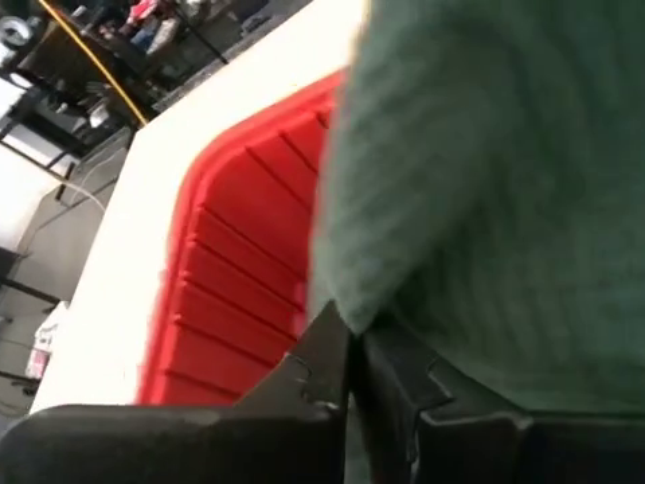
The camera is separated from point 23,378 by 2.55 m.
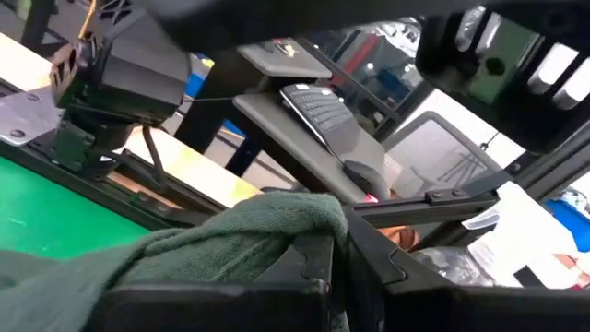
The camera is separated from point 108,133 by 0.27 m.
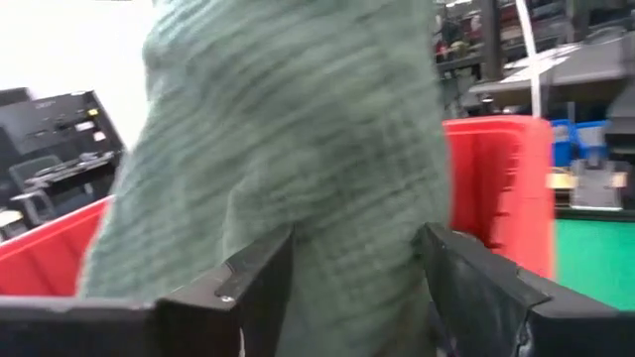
The camera is separated from point 262,201 by 0.10 m.
